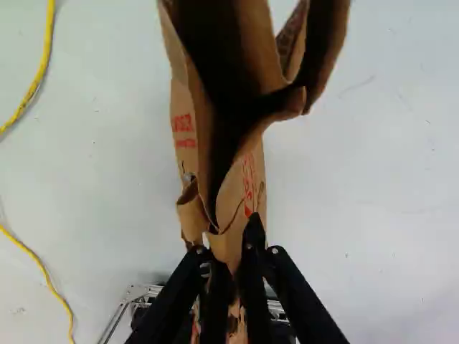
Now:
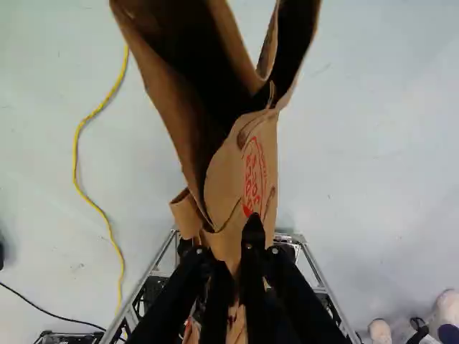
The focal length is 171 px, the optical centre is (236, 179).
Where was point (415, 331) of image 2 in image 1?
out of view
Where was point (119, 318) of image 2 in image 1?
out of view
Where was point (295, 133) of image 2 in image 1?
[311, 174]
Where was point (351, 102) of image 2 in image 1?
[399, 136]
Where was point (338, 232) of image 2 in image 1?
[351, 295]
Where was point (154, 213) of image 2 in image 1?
[105, 263]
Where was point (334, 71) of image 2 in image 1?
[382, 87]
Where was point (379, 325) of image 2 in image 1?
out of view
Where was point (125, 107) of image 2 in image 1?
[51, 119]
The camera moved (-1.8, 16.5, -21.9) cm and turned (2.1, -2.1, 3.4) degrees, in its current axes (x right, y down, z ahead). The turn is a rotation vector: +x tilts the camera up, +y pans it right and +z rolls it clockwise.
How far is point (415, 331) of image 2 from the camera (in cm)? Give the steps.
Match in image 1: out of view, so can't triangulate
Estimated depth ~ 96.6 cm
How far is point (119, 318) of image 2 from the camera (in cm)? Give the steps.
Match in image 1: out of view, so can't triangulate
Estimated depth ~ 35.6 cm
